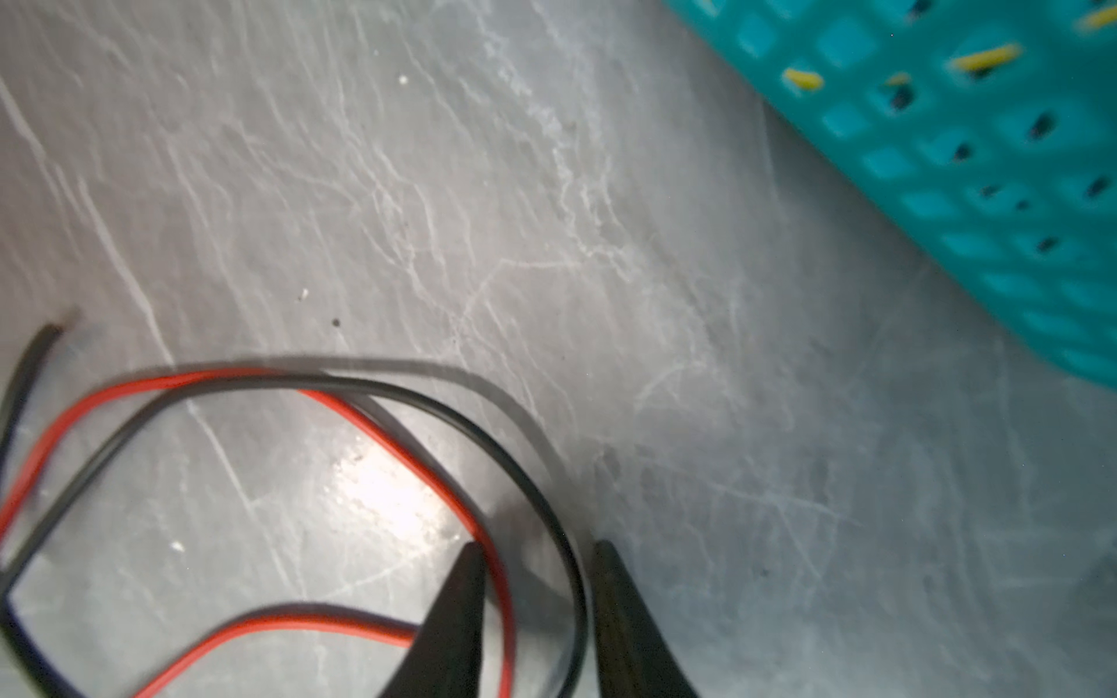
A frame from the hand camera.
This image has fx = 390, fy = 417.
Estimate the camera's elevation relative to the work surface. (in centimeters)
~9.5 cm.

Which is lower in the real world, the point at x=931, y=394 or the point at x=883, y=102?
The point at x=931, y=394.

